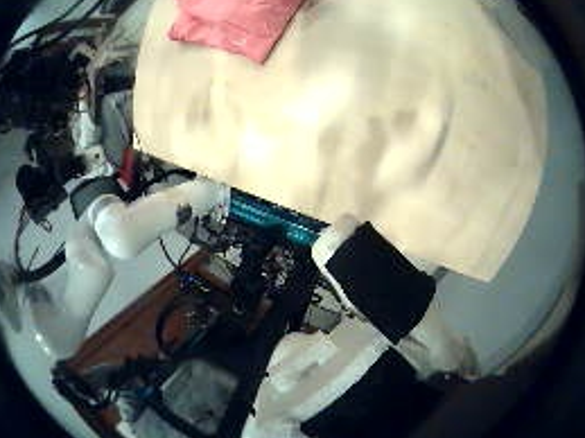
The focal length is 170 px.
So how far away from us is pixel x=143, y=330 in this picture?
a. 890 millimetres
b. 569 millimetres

a

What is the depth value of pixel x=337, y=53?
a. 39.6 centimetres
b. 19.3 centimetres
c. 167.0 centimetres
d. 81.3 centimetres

b

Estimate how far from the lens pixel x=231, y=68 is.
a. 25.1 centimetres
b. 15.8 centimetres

a

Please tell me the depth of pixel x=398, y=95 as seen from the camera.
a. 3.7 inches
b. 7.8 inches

b

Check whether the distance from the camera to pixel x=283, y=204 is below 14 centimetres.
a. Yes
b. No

b

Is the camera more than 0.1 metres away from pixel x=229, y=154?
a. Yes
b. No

a

